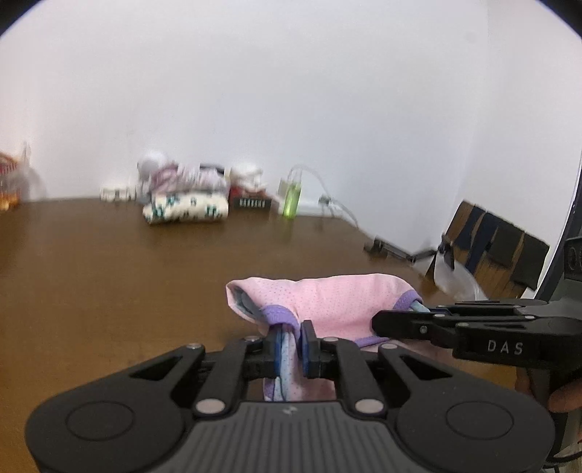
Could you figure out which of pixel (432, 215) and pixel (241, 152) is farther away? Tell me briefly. Pixel (432, 215).
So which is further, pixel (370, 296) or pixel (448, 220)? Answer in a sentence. That would be pixel (448, 220).
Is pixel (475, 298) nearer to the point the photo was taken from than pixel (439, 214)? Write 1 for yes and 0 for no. 1
